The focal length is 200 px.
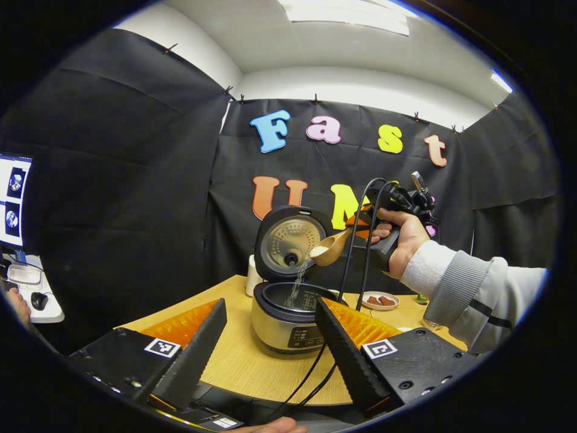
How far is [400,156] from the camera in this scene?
3.434ft

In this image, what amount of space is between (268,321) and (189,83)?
128.1cm

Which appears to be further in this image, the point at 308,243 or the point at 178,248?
the point at 178,248

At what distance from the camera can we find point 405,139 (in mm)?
1041

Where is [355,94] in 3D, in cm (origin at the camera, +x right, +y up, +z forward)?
(58.2, 116.8, 123.5)

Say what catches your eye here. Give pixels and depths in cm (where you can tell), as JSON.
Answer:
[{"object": "worktop", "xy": [232, 355], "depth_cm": 31.5}, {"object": "rice cooker", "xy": [283, 328], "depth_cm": 33.0}, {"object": "sleeve", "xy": [457, 282]}]

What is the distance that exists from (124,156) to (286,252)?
0.806 meters

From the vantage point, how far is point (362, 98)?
121.7 cm

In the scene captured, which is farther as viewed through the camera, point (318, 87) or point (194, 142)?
point (318, 87)

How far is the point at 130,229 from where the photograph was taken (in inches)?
24.98

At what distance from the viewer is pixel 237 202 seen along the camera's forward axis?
1.064 metres

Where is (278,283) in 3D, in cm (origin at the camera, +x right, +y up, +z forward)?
(-2.6, -21.5, 51.2)

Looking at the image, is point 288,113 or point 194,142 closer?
point 194,142

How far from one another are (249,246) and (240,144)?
729mm

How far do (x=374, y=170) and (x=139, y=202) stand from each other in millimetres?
1298

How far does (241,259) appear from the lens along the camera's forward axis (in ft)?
3.388

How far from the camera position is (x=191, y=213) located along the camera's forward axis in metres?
0.952

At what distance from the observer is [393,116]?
1.075 metres
